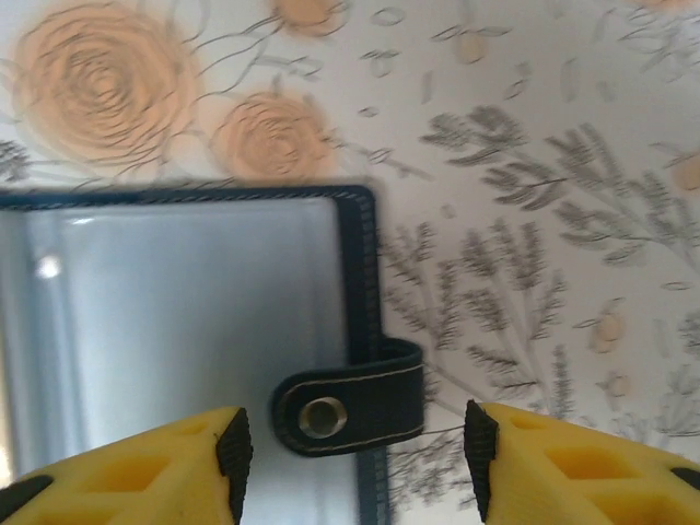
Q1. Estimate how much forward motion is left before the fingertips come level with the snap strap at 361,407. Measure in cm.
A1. 1.3 centimeters

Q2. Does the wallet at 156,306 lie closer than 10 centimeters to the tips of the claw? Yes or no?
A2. yes

